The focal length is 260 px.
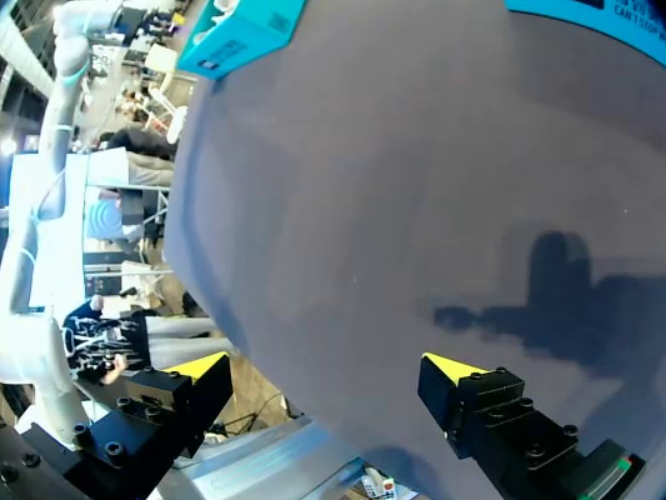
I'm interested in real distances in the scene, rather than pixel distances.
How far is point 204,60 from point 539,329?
0.820m

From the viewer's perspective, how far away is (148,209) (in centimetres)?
224.6

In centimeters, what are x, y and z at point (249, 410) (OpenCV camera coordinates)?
(-75.3, 144.5, 196.7)

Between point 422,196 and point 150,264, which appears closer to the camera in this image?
point 422,196

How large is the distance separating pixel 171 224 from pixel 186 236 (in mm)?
190

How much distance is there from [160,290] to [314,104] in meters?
4.220

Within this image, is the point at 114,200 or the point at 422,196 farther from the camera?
the point at 114,200

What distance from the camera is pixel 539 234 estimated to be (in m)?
0.185

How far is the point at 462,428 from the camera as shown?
62mm

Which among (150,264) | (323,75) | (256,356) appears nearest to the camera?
(323,75)

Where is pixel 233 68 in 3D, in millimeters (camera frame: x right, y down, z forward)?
(-258, -484, 535)

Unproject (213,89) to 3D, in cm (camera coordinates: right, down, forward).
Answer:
(-35.7, -49.2, 62.8)

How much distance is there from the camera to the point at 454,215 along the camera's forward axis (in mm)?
241

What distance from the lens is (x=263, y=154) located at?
17.32 inches

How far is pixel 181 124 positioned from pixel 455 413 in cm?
280.3

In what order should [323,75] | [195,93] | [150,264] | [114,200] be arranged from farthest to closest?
[150,264] → [114,200] → [195,93] → [323,75]

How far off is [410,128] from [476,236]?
5.52 inches

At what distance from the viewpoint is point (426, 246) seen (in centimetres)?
25.9

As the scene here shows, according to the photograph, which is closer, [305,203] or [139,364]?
[305,203]

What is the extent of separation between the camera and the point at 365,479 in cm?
68.4

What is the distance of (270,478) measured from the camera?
431 mm

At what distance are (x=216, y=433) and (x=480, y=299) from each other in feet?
7.201

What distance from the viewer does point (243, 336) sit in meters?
0.485
